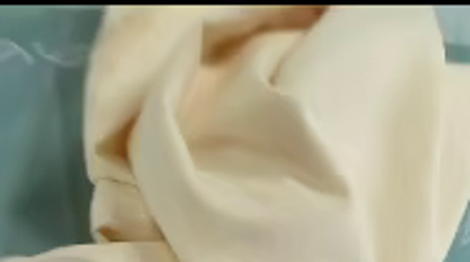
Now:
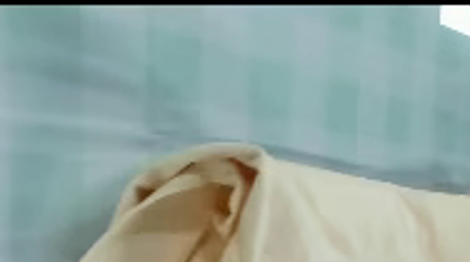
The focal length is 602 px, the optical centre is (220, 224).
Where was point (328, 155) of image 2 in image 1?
out of view
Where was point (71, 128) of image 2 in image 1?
out of view
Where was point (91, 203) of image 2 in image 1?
out of view
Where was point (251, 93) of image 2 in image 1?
out of view
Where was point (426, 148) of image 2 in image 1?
out of view
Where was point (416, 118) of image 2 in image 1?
out of view
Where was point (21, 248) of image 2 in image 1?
out of view
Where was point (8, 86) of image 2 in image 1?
out of view
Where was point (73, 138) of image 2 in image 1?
out of view
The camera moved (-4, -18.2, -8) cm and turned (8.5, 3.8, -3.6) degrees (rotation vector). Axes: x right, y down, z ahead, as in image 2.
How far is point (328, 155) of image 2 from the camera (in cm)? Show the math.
In image 1: out of view, so can't triangulate
Depth by eye ≈ 44.0 cm
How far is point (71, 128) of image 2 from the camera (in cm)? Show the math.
In image 1: out of view, so can't triangulate
Depth by eye ≈ 30.4 cm
